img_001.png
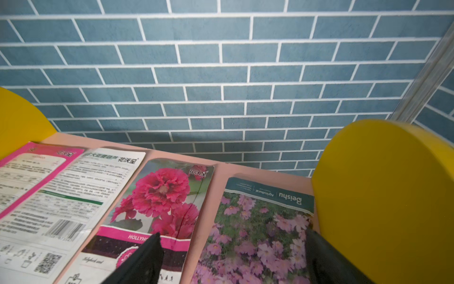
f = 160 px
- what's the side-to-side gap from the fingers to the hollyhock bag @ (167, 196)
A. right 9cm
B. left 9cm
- B. left 9cm
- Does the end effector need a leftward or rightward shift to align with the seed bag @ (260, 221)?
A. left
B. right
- B. right
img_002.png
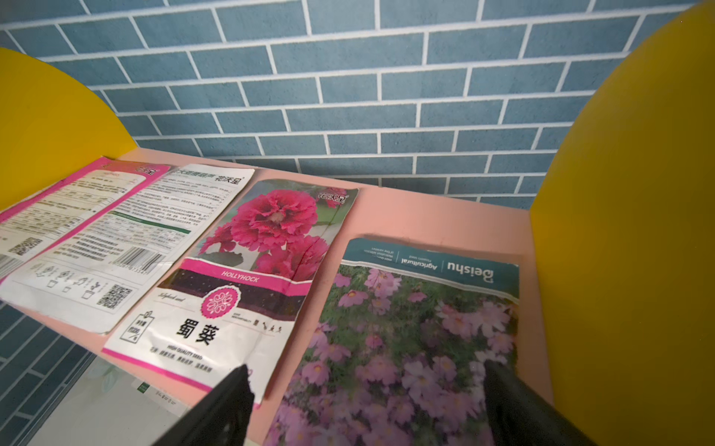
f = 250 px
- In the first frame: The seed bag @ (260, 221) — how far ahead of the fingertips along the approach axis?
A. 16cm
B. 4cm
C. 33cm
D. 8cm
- D. 8cm
